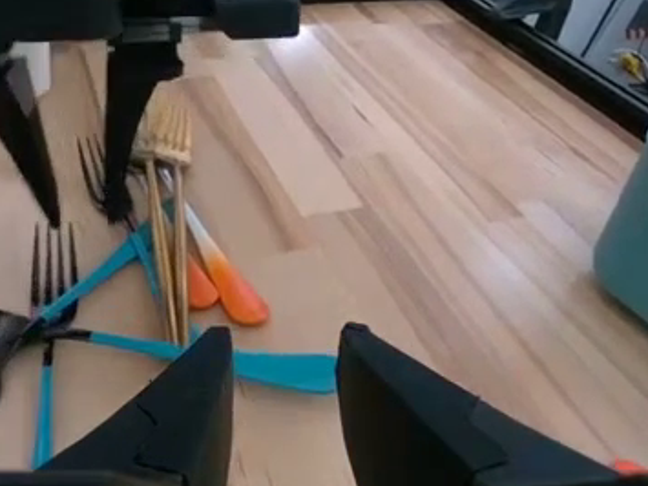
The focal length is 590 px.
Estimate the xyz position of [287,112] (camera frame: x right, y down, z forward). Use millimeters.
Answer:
(-28, -95, 436)

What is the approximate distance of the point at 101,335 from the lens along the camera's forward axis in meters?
0.254

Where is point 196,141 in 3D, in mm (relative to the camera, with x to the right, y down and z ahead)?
(-86, -67, 388)

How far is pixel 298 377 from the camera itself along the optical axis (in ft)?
0.850

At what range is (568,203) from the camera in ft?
1.334

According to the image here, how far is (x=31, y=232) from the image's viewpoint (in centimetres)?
29.8

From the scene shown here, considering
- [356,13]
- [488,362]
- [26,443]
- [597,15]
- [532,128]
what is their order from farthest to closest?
1. [597,15]
2. [356,13]
3. [532,128]
4. [488,362]
5. [26,443]

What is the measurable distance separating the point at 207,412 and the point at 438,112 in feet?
1.422

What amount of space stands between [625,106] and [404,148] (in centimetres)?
19.6

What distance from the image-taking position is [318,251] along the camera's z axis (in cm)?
33.0

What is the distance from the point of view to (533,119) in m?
0.487

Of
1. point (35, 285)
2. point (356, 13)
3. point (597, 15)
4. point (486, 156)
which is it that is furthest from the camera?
point (597, 15)

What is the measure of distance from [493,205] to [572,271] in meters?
0.062

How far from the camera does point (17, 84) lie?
0.714ft

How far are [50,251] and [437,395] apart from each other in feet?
0.865

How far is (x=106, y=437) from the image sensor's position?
0.062 meters

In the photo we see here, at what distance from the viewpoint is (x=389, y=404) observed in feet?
0.270

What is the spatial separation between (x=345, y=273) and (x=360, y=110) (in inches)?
6.99

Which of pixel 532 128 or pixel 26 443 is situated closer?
pixel 26 443

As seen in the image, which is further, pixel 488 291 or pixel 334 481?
pixel 488 291

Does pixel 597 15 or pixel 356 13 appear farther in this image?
pixel 597 15

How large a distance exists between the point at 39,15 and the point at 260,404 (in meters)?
0.171

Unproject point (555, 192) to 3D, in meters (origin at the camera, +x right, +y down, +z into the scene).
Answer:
(0.149, -0.033, 0.414)
